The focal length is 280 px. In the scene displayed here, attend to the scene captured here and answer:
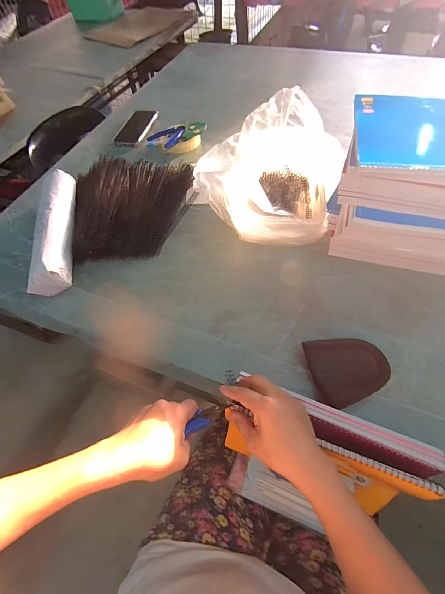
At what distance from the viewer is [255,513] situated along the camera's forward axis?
0.46 m

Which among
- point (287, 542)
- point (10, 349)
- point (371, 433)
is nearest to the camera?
point (371, 433)

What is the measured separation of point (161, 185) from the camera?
2.115 feet

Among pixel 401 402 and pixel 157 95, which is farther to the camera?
pixel 157 95

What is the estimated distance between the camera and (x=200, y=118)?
2.961ft

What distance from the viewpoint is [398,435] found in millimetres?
331

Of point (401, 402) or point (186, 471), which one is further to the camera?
point (186, 471)

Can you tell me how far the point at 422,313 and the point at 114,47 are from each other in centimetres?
225.1

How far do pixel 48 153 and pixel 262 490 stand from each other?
4.060 ft

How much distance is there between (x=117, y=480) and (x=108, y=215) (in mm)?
474

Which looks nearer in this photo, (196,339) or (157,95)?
(196,339)

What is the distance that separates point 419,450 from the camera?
0.32 meters

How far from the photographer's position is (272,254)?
0.56 meters

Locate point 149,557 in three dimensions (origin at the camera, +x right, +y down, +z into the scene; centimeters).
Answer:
(-10.8, 38.5, 40.7)

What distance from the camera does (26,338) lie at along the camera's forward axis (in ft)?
4.83

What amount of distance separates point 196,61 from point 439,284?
3.822 ft

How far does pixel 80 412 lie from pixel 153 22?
2270 millimetres

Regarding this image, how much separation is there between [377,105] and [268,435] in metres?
0.53

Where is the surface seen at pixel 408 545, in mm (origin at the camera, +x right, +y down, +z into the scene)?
(665, 886, 985)

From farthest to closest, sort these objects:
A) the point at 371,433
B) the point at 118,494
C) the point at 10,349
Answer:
the point at 10,349, the point at 118,494, the point at 371,433

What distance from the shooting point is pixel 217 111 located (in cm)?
92.2

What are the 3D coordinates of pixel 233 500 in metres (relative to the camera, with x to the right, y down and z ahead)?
(0.018, 0.341, 0.464)

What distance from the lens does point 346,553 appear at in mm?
258
